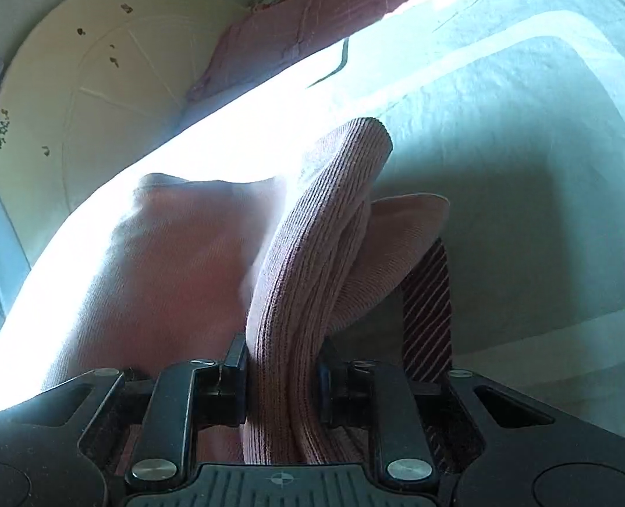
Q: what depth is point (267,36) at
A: 1476 millimetres
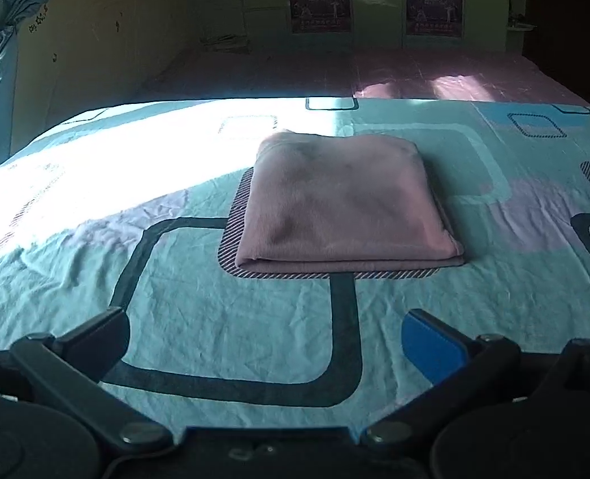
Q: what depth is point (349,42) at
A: 2534 millimetres
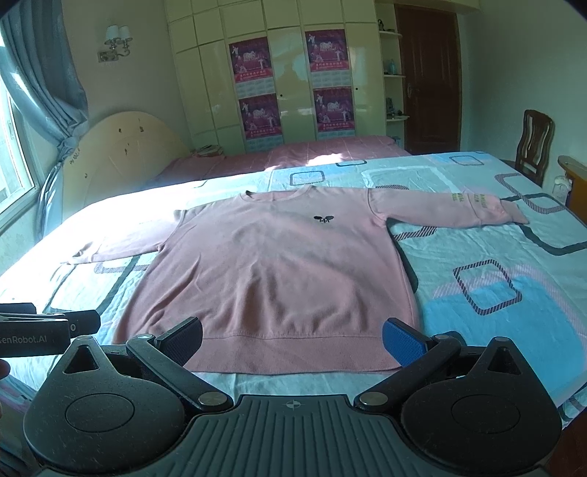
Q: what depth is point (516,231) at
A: 455 millimetres
